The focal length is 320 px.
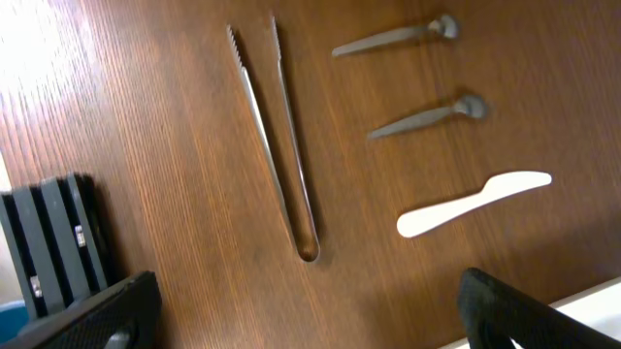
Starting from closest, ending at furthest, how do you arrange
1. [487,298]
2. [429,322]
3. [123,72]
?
[487,298]
[123,72]
[429,322]

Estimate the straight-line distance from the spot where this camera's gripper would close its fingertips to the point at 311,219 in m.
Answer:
0.195

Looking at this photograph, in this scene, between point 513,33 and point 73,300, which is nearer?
point 73,300

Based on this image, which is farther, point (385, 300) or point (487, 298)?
point (385, 300)

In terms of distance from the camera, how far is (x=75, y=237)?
24.8 centimetres

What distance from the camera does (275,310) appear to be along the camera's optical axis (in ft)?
0.927

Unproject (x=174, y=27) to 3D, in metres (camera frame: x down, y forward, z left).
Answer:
(-0.135, 0.285, 0.125)

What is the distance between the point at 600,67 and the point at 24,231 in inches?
22.49

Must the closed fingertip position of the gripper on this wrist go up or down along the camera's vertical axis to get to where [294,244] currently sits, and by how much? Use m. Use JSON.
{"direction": "down", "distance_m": 0.029}

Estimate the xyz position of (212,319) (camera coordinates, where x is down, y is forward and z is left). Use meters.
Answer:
(0.127, 0.275, 0.087)

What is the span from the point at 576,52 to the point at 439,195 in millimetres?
226

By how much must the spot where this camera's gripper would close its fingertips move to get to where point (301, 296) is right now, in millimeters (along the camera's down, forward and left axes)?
(76, 191, 8)

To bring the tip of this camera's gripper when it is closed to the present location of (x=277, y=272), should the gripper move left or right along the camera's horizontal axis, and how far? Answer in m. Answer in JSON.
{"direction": "left", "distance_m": 0.029}

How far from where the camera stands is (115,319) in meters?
0.075

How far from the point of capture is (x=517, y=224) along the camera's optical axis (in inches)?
12.50

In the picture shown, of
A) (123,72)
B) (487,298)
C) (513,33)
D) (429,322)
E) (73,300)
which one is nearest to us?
(487,298)

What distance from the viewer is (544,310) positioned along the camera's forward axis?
0.217 feet

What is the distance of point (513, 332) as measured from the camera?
0.071 metres

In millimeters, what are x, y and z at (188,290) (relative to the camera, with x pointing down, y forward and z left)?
(101, 274, 107)

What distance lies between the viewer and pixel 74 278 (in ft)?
0.803

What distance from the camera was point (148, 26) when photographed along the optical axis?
28.2 centimetres

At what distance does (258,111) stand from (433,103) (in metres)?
0.172

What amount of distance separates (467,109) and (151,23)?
312mm

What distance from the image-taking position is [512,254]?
31.5 centimetres

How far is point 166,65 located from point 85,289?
198 millimetres

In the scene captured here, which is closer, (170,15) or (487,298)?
(487,298)

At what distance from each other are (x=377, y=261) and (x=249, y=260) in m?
0.119
